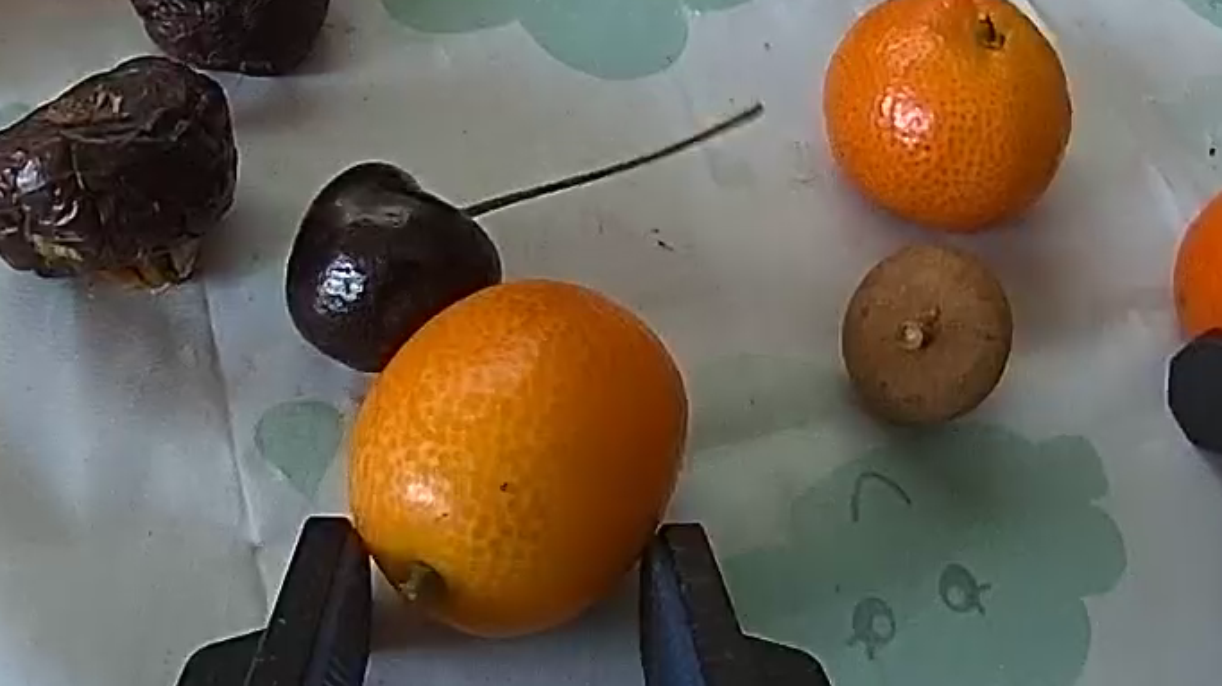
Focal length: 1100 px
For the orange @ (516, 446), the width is 3.3 cm.
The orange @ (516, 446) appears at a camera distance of 10.7 cm.
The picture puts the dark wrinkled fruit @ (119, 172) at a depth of 12.8 cm.
